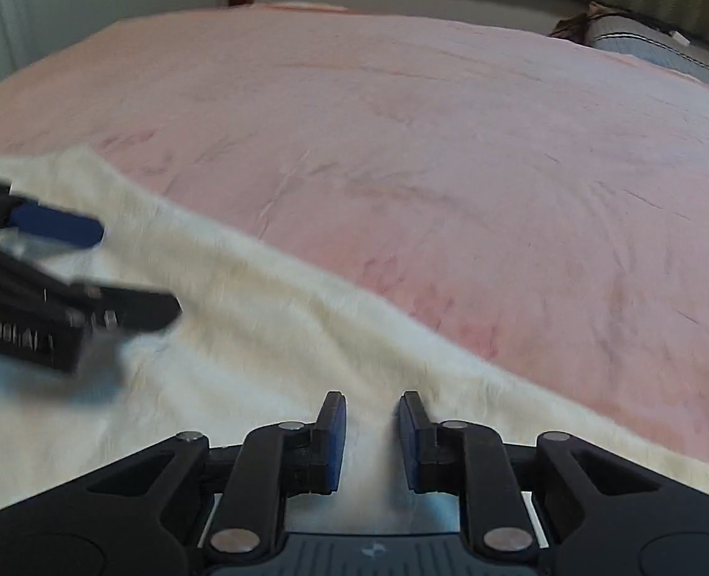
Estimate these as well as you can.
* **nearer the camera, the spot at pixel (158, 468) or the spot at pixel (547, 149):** The spot at pixel (158, 468).
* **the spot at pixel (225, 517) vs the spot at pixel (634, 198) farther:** The spot at pixel (634, 198).
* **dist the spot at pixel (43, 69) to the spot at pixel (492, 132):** 68.2 centimeters.
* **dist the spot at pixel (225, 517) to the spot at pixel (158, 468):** 2.5 centimeters.
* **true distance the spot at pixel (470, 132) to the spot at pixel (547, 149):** 5.8 centimeters.
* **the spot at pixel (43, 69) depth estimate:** 55.9 centimeters.
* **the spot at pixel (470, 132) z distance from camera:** 32.2 centimeters.
